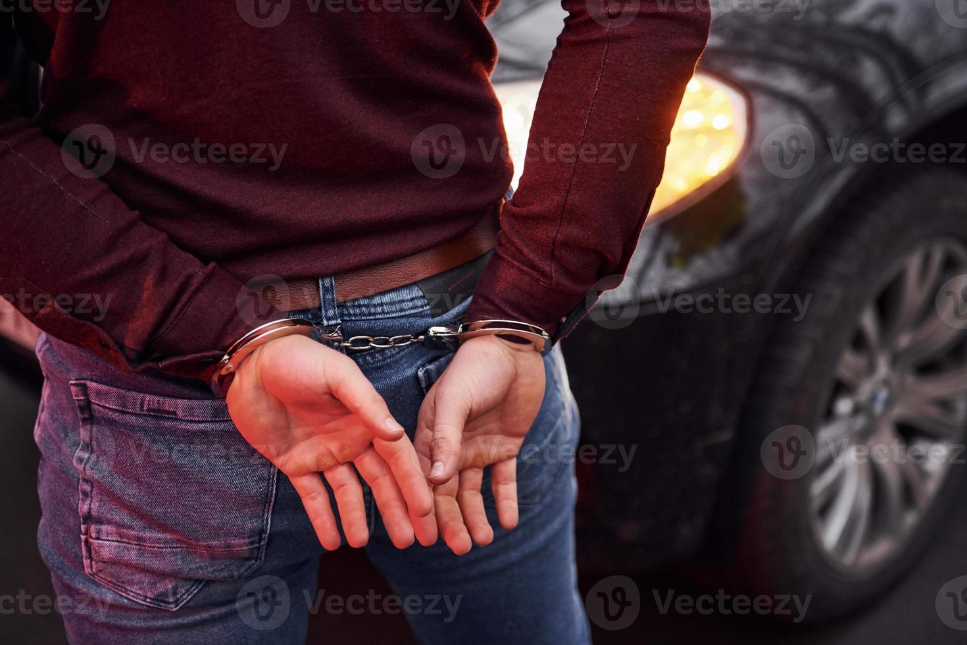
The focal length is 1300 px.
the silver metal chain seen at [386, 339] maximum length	10.9 centimeters.
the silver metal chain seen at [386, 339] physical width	1.0 centimeters.
